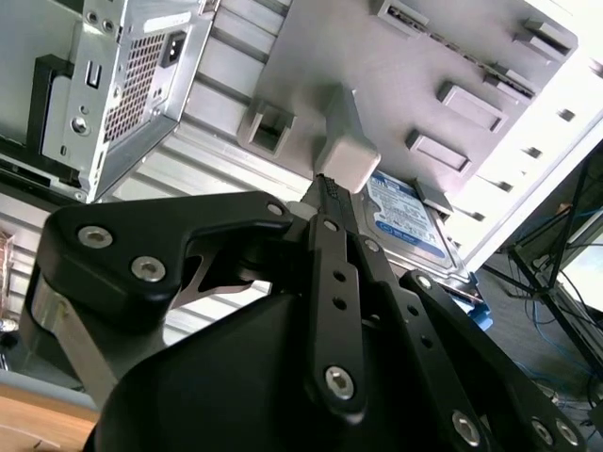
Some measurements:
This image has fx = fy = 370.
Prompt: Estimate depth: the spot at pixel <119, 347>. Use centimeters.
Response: 6.9 centimeters

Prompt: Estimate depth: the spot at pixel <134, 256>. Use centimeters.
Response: 7.4 centimeters

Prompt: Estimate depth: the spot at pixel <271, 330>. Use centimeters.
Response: 7.7 centimeters

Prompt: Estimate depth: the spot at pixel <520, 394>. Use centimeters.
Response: 8.3 centimeters

